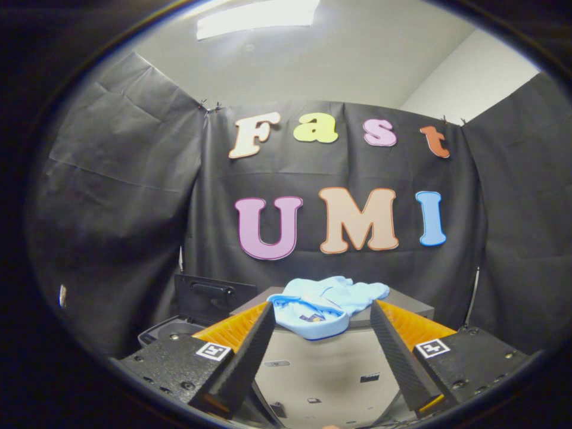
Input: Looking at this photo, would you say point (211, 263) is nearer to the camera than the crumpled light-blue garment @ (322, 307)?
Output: Nope.
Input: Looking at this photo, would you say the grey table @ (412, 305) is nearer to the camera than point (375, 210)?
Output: Yep.
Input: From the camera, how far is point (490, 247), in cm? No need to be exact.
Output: About 56 centimetres.
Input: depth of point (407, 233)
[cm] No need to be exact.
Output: About 70 centimetres.
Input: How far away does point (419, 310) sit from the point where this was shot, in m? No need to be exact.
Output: About 0.24 metres.
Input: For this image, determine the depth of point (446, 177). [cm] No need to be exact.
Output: About 73 centimetres.
